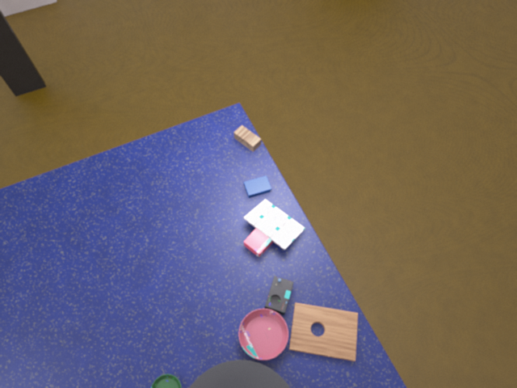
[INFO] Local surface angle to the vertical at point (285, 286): 90 degrees
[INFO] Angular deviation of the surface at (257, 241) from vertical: 90 degrees
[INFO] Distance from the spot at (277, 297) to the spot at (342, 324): 15.9 cm
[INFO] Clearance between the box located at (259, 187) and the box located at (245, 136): 9.3 cm
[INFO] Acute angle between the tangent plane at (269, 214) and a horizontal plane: 17 degrees
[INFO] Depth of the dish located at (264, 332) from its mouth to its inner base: 2.1 cm
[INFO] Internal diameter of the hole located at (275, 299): 2.4 cm
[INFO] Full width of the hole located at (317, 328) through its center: 3.3 cm
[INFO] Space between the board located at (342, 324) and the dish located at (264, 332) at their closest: 1.0 cm
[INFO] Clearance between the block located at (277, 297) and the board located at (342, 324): 1.6 cm
